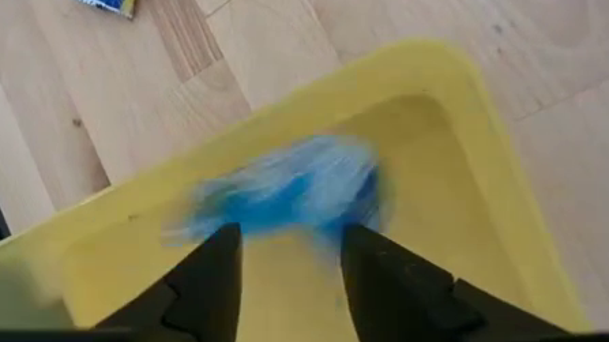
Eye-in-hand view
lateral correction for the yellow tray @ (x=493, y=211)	Right
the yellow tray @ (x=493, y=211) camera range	17.2 cm
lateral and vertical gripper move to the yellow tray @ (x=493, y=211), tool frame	Right by 8.5 cm; down by 2.2 cm
